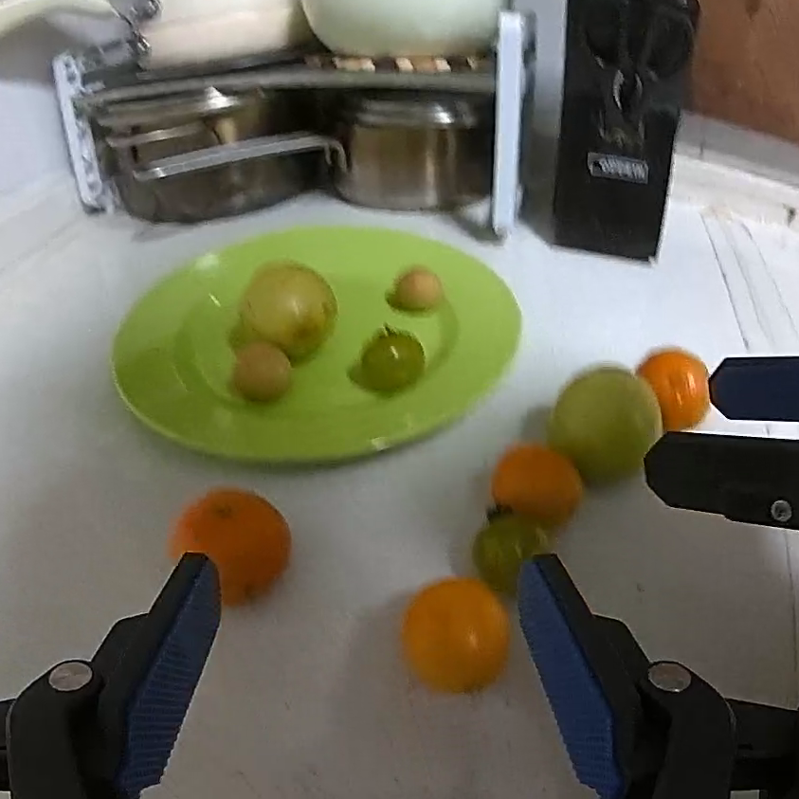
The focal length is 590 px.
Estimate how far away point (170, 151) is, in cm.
41.4
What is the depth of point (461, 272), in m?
0.344
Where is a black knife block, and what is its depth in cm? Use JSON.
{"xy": [625, 45], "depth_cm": 28.7}
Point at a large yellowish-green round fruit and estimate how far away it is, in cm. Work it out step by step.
Location: (288, 306)
Opposite edges: (249, 285), (331, 331)
Apparent span = sqrt((331 - 249)**2 + (331 - 285)**2) = 94 px
Real span ~ 4.7 cm
Depth = focal length * real span / apparent span = 590 * 4.7 / 94 = 29.5 cm
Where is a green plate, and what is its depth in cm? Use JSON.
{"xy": [172, 357], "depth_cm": 30.0}
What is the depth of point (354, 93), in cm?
42.6
